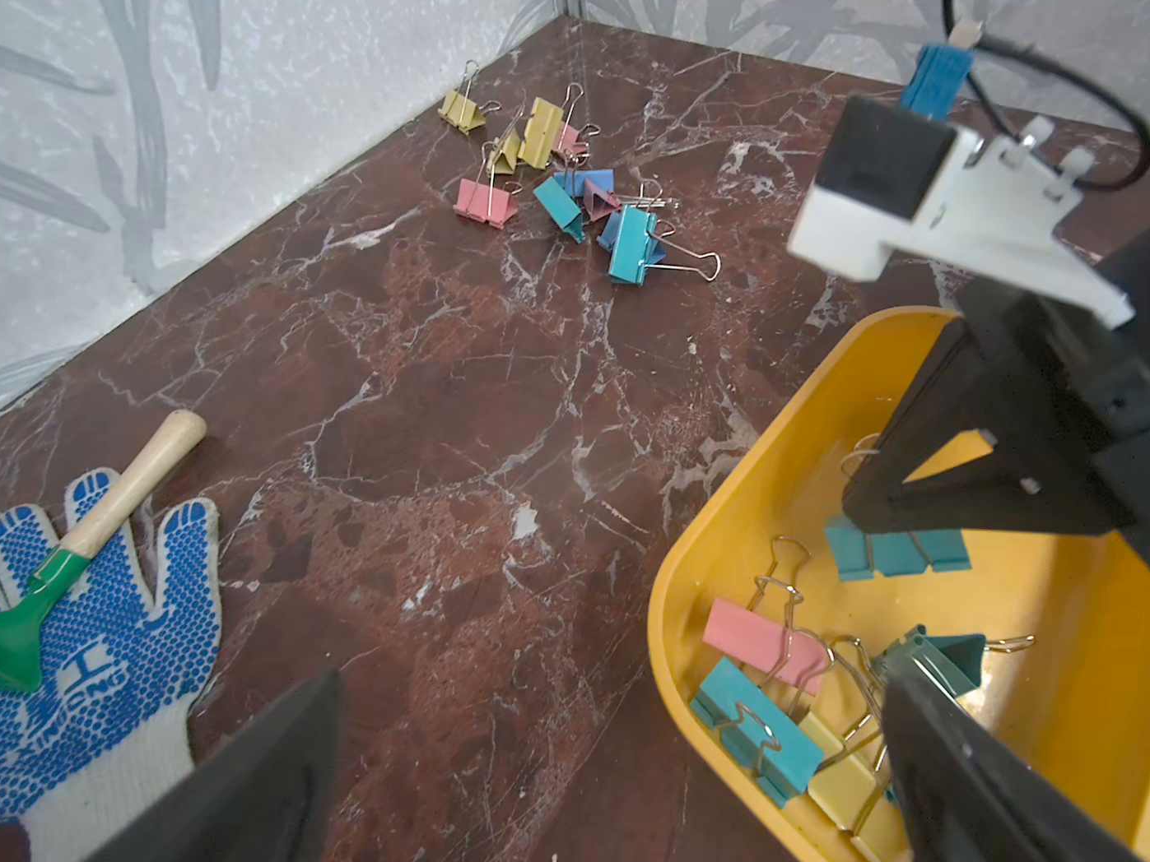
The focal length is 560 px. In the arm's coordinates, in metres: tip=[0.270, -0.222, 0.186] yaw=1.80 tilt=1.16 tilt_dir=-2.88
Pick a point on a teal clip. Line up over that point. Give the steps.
Teal clip: at (767, 742)
Going straight down, the gripper lands at: (638, 808)
Offset right in the image ~ 0.052 m
Offset up in the image ~ 0.018 m
Image right, in the arm's axes = (cos(yaw), sin(yaw)) = (cos(1.80), sin(1.80)) = (-0.227, 0.974)
Image up, in the arm's axes = (-sin(yaw), cos(yaw)) = (-0.974, -0.227)
Move = offset right * image right + offset up * image up = 0.052 * (-0.227, 0.974) + 0.018 * (-0.974, -0.227) = (-0.029, 0.047) m
New position = tip + move = (0.270, -0.222) + (-0.029, 0.047) = (0.241, -0.175) m
Length of the move = sqrt((-0.029)**2 + 0.047**2) = 0.055 m
Already lined up (within 0.02 m)? 0.055 >= 0.02, so no
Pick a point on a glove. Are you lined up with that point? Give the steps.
Glove: at (64, 756)
Going straight down, the gripper lands at: (638, 808)
Offset right in the image ~ -0.258 m
Offset up in the image ~ 0.018 m
Image right, in the arm's axes = (cos(yaw), sin(yaw)) = (cos(1.80), sin(1.80)) = (-0.227, 0.974)
Image up, in the arm's axes = (-sin(yaw), cos(yaw)) = (-0.974, -0.227)
Move = offset right * image right + offset up * image up = -0.258 * (-0.227, 0.974) + 0.018 * (-0.974, -0.227) = (0.041, -0.255) m
New position = tip + move = (0.270, -0.222) + (0.041, -0.255) = (0.311, -0.477) m
Length of the move = sqrt(0.041**2 + (-0.255)**2) = 0.258 m
Lined up (within 0.02 m)? 0.258 >= 0.02, so no
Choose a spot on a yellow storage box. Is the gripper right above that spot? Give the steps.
Yellow storage box: at (1085, 701)
Going straight down, the gripper lands at: (638, 808)
Offset right in the image ~ 0.186 m
Offset up in the image ~ 0.032 m
Image right, in the arm's axes = (cos(yaw), sin(yaw)) = (cos(1.80), sin(1.80)) = (-0.227, 0.974)
Image up, in the arm's axes = (-sin(yaw), cos(yaw)) = (-0.974, -0.227)
Move = offset right * image right + offset up * image up = 0.186 * (-0.227, 0.974) + 0.032 * (-0.974, -0.227) = (-0.073, 0.174) m
New position = tip + move = (0.270, -0.222) + (-0.073, 0.174) = (0.197, -0.048) m
Length of the move = sqrt((-0.073)**2 + 0.174**2) = 0.189 m
Lined up (within 0.02 m)? 0.189 >= 0.02, so no
